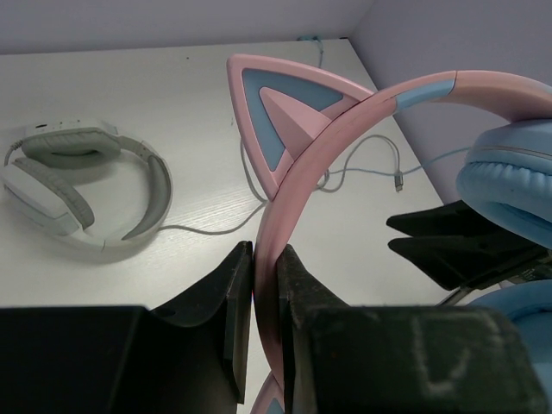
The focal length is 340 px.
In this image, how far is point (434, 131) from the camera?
82.0 cm

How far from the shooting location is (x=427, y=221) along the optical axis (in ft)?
1.097

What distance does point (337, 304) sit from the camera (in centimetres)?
7.9

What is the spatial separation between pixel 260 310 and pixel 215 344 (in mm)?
64

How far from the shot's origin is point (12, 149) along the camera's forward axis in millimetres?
436

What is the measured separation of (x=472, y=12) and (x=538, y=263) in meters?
0.621

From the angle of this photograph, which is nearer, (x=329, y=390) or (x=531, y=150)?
(x=329, y=390)

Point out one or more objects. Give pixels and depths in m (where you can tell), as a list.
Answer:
- white table [172, 86]: 0.633 m
- thin grey cable [198, 231]

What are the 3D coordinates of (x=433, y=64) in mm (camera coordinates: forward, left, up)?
(773, -358, 341)

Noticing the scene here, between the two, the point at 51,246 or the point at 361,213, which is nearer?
the point at 51,246

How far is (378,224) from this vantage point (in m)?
0.723

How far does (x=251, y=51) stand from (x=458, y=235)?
24.71 inches

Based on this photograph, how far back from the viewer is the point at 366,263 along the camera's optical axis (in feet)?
2.209

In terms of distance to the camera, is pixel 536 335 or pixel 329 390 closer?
pixel 329 390

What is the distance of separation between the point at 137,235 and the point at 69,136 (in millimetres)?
154

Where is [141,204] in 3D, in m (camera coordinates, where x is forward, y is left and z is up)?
(0.528, 0.214, 0.011)

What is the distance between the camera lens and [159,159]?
1.713 ft

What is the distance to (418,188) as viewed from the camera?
821 mm
